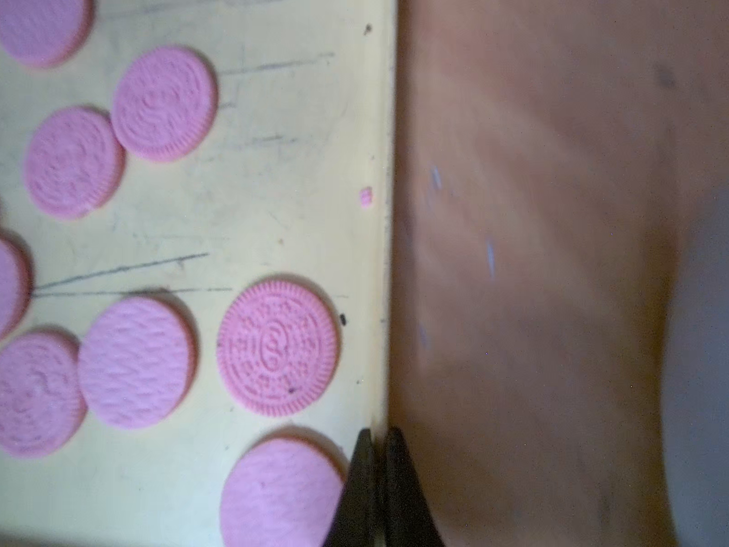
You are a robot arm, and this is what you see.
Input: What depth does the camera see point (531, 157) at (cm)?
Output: In this image, the depth of point (531, 157) is roughly 9.9 cm.
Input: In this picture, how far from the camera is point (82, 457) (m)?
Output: Point (82, 457) lies at roughly 0.113 m from the camera.
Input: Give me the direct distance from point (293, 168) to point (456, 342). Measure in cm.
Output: Point (456, 342) lies at a distance from point (293, 168) of about 7.9 cm.
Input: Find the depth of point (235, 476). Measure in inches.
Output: Point (235, 476) lies at roughly 4.0 in from the camera.
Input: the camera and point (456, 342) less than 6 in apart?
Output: Yes
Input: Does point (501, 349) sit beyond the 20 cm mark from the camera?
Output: No
